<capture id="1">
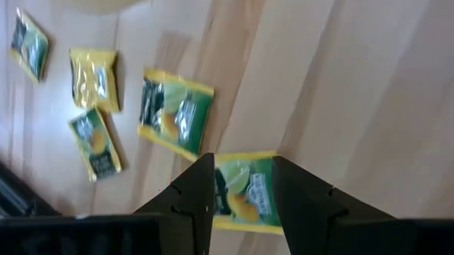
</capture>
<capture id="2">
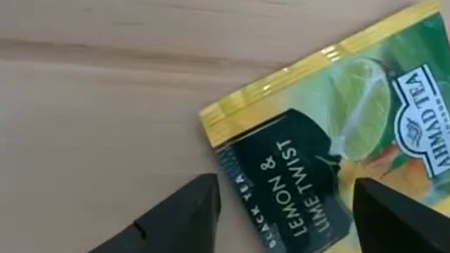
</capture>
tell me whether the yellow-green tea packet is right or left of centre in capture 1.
Left.
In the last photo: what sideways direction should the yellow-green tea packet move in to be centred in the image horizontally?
Left.
